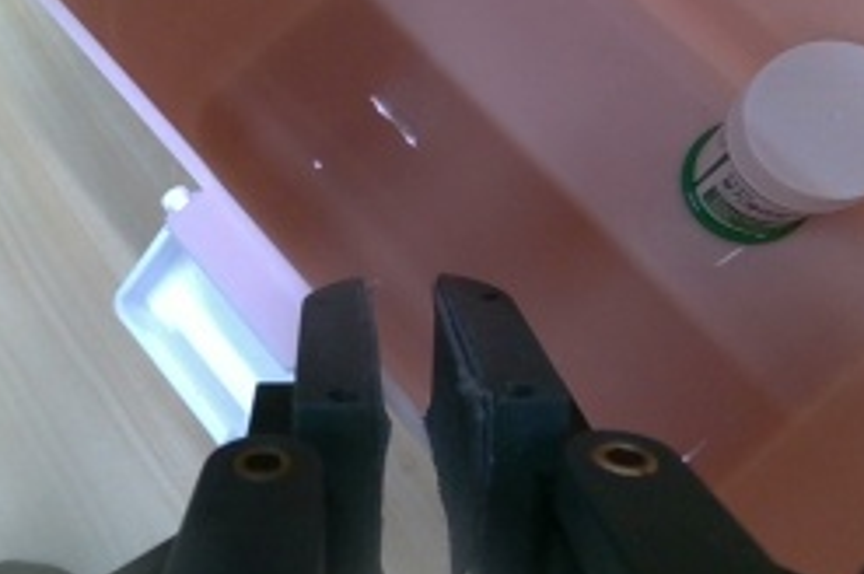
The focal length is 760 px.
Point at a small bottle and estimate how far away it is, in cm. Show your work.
Position in the image: (816, 141)
Edges: (763, 71), (832, 208)
Apparent size = sqrt((832 - 763)^2 + (208 - 71)^2) = 153 px
Real size: about 3.7 cm
Distance from the camera = focal length * real size / apparent size = 760 * 3.7 / 153 = 18.4 cm
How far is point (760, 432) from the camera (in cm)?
22.2
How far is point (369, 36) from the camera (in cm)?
26.0
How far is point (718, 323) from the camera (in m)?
0.229
